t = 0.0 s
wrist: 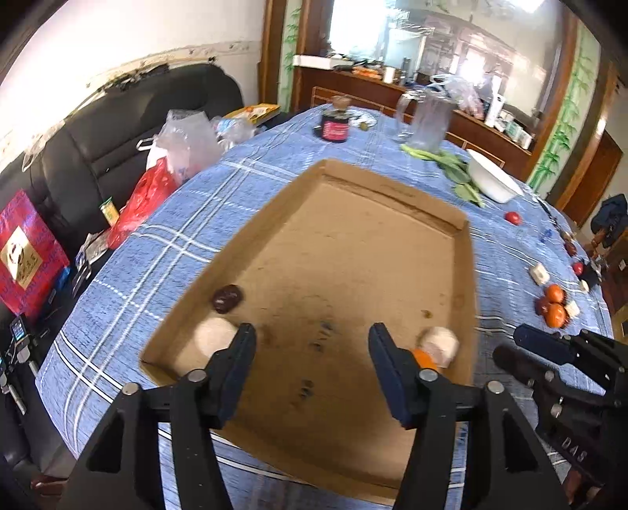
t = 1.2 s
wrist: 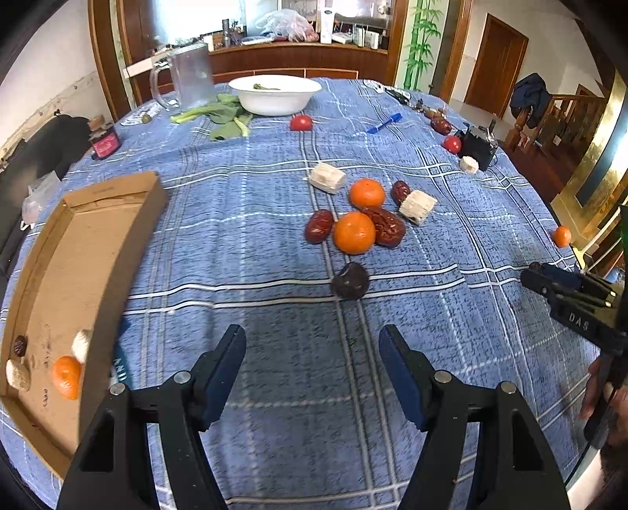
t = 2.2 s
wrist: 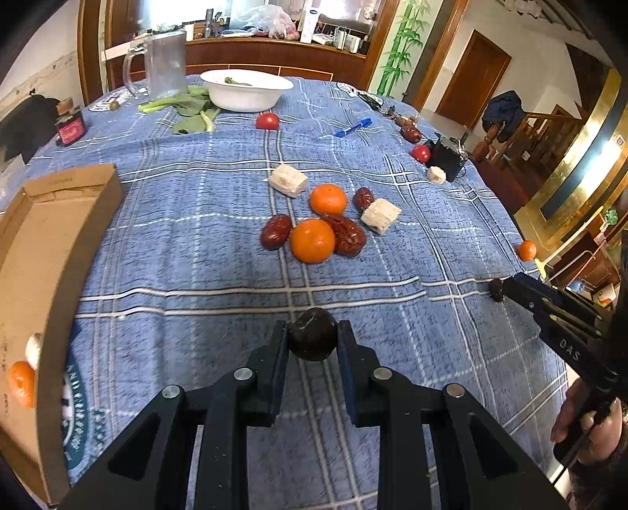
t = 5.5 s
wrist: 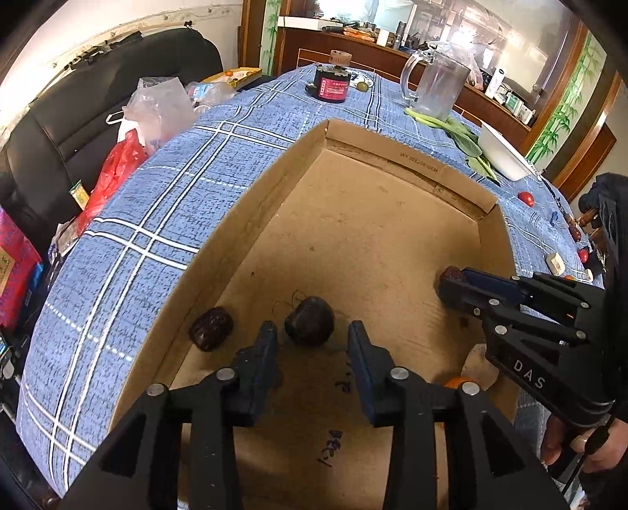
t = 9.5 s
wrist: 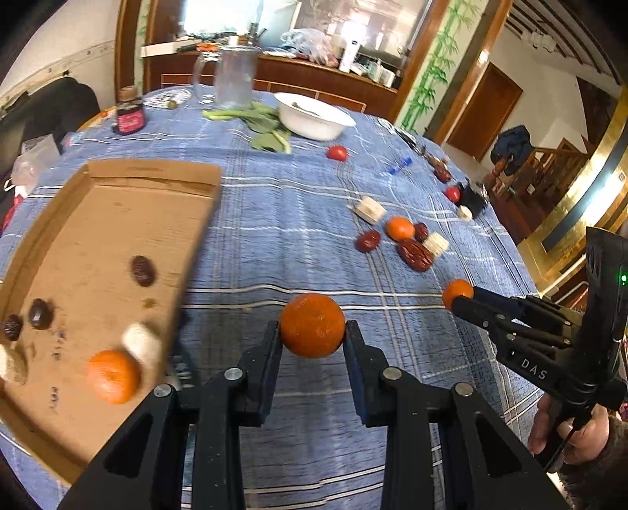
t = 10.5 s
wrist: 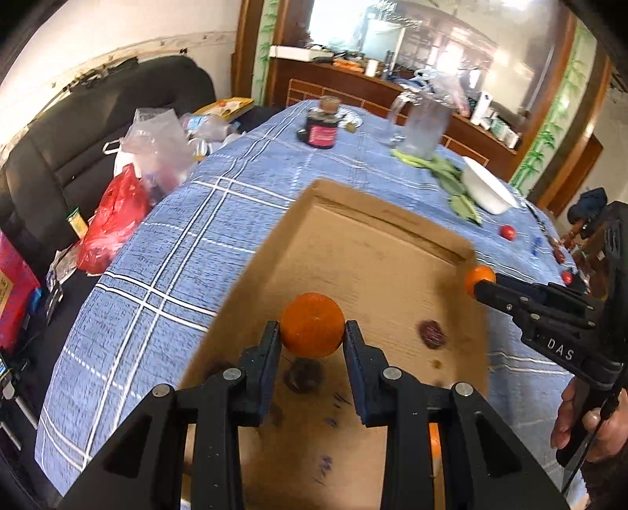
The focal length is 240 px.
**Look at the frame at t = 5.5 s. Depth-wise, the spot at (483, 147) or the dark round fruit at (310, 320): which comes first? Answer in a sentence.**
From the camera's viewpoint, the closer of the spot at (483, 147) and the dark round fruit at (310, 320) is the dark round fruit at (310, 320).

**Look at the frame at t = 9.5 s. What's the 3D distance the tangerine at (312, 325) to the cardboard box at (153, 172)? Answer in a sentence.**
distance from the tangerine at (312, 325) to the cardboard box at (153, 172) is roughly 24.2 centimeters

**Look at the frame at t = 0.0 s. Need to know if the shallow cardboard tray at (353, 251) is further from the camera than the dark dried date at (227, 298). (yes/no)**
Yes

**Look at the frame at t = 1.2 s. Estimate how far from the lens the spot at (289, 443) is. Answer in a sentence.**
Along the camera's viewing axis, the spot at (289, 443) is 11.6 centimeters out.

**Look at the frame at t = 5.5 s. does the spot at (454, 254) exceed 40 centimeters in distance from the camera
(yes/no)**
No

